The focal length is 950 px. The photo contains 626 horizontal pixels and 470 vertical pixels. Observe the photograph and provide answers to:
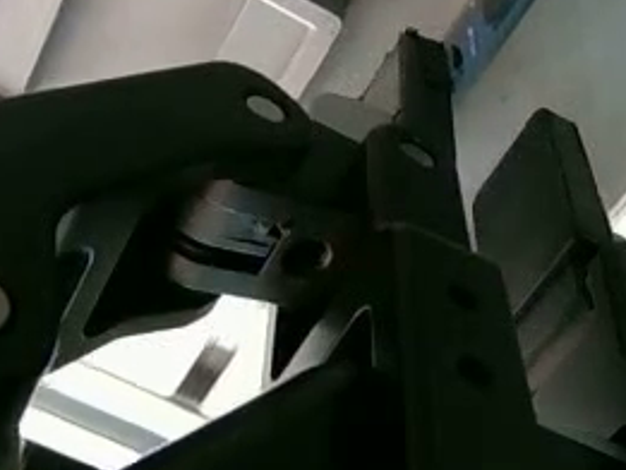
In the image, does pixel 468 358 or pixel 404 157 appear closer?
pixel 468 358

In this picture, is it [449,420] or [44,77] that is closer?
[449,420]

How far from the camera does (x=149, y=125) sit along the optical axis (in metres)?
0.104

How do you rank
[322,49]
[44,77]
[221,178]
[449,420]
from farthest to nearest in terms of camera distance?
1. [44,77]
2. [322,49]
3. [221,178]
4. [449,420]

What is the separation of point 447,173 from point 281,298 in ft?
0.085

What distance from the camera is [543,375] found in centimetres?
12.5

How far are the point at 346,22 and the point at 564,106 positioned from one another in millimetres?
48

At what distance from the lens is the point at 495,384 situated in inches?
3.33

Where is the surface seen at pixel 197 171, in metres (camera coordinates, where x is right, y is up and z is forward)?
(-0.012, 0.007, 0.103)

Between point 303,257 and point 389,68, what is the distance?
46 mm

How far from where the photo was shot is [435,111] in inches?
5.24

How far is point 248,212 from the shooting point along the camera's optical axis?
108 mm

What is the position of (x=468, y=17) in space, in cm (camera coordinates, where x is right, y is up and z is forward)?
(3.0, 4.2, 17.9)

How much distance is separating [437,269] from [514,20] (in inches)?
3.33

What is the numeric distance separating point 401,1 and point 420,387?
0.118m

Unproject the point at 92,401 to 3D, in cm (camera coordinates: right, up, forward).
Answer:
(-5.9, -4.5, 26.5)

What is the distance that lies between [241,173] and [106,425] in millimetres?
180

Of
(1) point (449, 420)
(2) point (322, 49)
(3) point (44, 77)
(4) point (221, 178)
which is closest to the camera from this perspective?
(1) point (449, 420)

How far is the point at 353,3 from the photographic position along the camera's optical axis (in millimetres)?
184

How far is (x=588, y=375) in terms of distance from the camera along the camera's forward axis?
0.113m

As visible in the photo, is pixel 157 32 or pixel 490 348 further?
pixel 157 32

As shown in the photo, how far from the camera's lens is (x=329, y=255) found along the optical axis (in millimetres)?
114

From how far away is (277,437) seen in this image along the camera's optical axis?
79mm
